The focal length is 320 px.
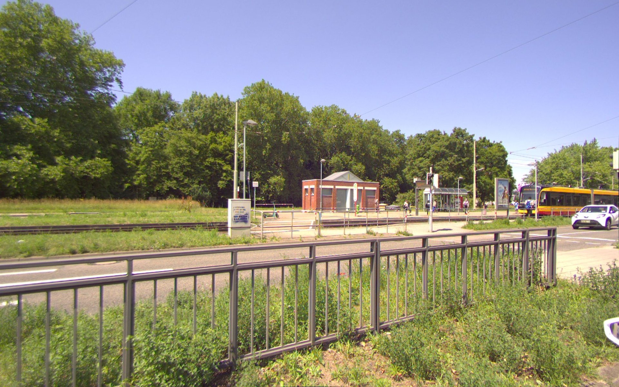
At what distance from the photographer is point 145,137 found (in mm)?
57094

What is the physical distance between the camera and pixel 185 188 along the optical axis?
46703 mm

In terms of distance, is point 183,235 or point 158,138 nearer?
point 183,235

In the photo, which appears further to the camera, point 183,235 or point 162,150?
point 162,150

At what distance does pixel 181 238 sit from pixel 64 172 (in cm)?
3315

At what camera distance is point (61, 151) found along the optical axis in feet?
129

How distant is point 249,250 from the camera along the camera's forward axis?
392 inches

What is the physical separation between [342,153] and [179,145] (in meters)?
33.4

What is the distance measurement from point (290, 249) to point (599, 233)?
15.0 metres

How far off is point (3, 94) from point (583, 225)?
5582 cm

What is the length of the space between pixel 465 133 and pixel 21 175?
6502 cm

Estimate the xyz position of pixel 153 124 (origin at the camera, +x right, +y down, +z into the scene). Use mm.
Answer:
(-29753, -12815, 59670)

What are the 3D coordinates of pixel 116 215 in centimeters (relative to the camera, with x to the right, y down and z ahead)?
(-1119, 110, 1821)

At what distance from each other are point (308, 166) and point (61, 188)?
4794 cm

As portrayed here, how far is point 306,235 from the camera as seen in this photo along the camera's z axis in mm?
12608

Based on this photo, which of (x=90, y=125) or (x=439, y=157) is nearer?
(x=90, y=125)

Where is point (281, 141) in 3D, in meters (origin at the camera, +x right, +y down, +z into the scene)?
(-5.40, -9.39, 57.47)

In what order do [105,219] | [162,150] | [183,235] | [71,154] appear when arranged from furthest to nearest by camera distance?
[162,150], [71,154], [105,219], [183,235]

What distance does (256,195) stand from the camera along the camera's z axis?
5420cm

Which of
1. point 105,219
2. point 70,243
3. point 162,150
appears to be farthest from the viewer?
point 162,150

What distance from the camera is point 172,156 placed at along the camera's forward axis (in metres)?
47.4

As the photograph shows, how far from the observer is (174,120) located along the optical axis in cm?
5816

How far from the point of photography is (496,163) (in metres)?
66.3
